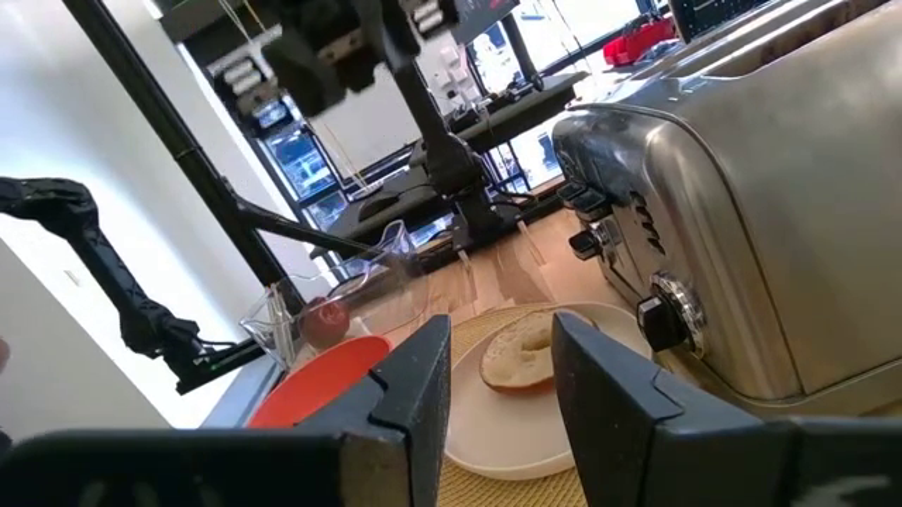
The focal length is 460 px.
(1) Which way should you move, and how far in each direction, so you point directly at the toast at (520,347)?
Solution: right 0.042 meters, down 0.165 meters
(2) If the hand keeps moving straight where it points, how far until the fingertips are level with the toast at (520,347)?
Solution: 0.258 meters
